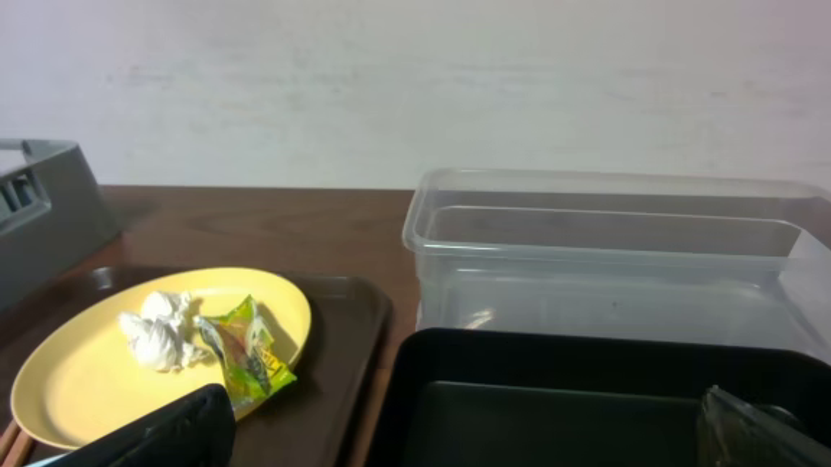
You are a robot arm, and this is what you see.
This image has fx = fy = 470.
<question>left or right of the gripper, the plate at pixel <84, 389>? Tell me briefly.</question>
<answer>The answer is left.</answer>
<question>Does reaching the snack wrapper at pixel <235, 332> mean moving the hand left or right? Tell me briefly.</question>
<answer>I'd say left.</answer>
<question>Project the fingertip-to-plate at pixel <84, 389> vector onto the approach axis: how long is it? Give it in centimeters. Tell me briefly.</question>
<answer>The plate at pixel <84, 389> is 17.4 centimeters ahead.</answer>
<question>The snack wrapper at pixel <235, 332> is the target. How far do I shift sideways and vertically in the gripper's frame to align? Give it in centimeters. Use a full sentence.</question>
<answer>It's 16.5 centimeters to the left and 12.2 centimeters down in the gripper's frame.</answer>
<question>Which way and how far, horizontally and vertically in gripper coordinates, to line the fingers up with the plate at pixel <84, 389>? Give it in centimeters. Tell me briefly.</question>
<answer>It's 25.3 centimeters to the left and 14.0 centimeters down.</answer>
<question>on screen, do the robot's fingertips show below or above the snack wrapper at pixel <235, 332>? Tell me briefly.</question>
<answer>The robot's fingertips appear below the snack wrapper at pixel <235, 332> in the picture.</answer>
